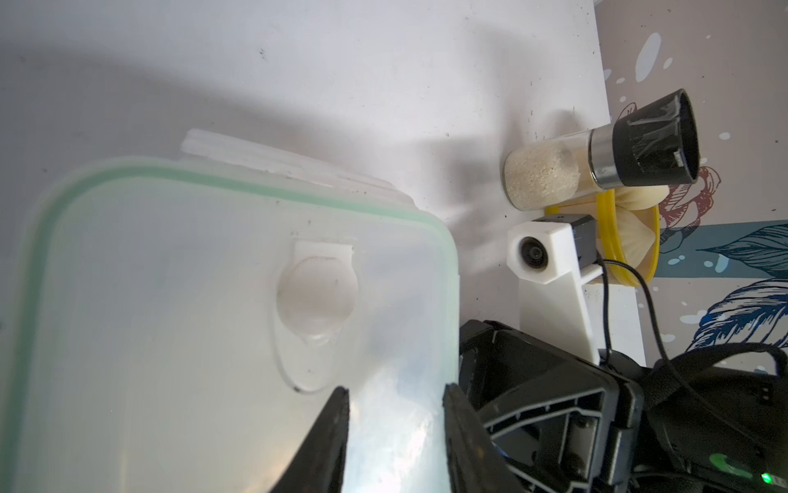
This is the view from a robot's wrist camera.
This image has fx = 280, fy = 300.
Input: Would lining up on the lid at column 655, row 136 mean heading right? Reply YES or NO.
Output: YES
Input: fingertips to the lid at column 655, row 136, forward component along the tool axis only, in centimeters? A rough figure will do.
Output: 14 centimeters
